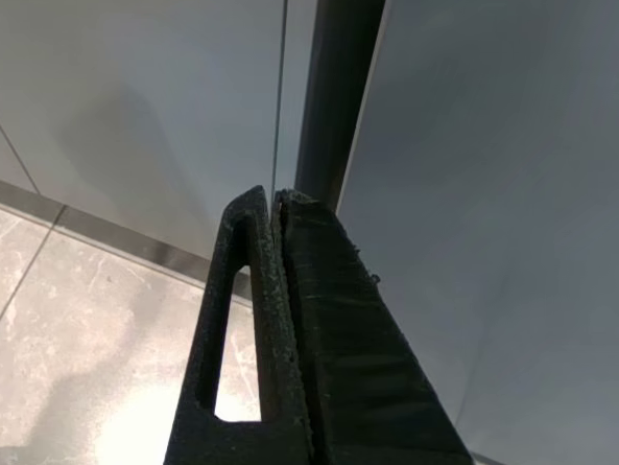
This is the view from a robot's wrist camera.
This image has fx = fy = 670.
Which of these two is further from the camera: the surface at (x=466, y=36), the surface at (x=581, y=425)? The surface at (x=581, y=425)
Looking from the camera, how much further away is the surface at (x=151, y=22) than the surface at (x=463, y=84)? Around 16.9 cm
which is nearer, the surface at (x=514, y=141) or the surface at (x=144, y=344) The surface at (x=514, y=141)
Let me check the distance from the surface at (x=466, y=36) to the surface at (x=144, y=344). Around 71.2 cm
If I'm looking through this camera, how far away is the surface at (x=231, y=160)? Around 59.1 cm
What distance is there between the surface at (x=231, y=160) and the surface at (x=514, y=141)? Around 32.4 cm
Please estimate how far the surface at (x=151, y=22) lies from the surface at (x=581, y=425). Around 45.8 cm
